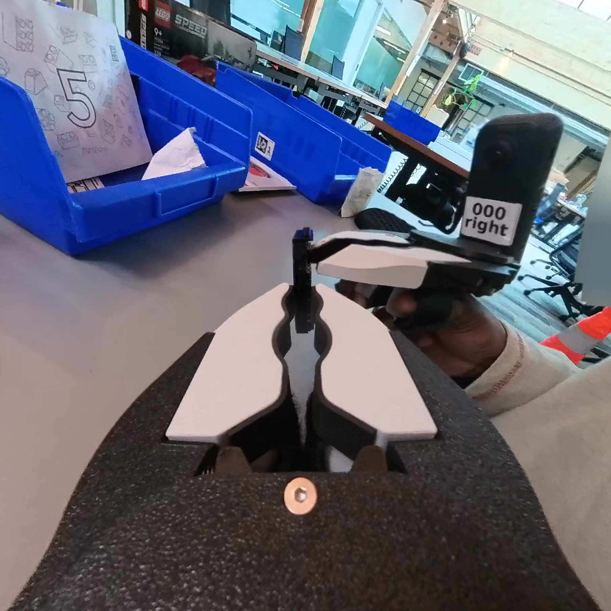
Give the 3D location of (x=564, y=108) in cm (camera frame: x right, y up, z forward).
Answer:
(449.2, 341.9, 484.0)

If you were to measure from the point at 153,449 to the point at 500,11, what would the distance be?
734.7 cm

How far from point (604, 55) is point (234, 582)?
7122mm

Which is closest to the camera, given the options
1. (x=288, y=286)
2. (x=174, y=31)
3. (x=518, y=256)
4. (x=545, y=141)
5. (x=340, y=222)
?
(x=288, y=286)

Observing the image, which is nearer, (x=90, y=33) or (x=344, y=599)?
(x=344, y=599)

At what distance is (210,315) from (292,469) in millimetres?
119

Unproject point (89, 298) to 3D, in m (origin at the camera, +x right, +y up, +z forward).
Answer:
(-0.141, 0.005, 0.177)

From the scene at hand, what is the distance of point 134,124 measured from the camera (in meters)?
0.291

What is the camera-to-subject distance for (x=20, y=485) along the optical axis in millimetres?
108

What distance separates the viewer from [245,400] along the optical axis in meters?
0.072

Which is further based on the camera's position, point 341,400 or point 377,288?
point 377,288

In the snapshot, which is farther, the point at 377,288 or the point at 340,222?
the point at 340,222

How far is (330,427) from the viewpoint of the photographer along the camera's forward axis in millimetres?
72

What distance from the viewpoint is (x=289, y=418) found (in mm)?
172

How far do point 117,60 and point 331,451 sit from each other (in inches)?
15.38

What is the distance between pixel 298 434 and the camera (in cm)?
16.8

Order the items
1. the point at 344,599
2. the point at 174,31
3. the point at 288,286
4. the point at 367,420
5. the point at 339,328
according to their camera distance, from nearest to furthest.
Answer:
the point at 344,599
the point at 367,420
the point at 339,328
the point at 288,286
the point at 174,31

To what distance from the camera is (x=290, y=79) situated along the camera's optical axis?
254.6 cm

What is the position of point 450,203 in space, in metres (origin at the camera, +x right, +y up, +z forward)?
(1.064, 0.750, 2.036)

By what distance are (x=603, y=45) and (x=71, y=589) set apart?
715.6 cm

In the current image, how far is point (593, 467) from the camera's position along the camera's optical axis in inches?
6.61

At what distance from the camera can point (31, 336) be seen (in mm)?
147

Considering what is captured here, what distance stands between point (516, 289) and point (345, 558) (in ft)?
12.009
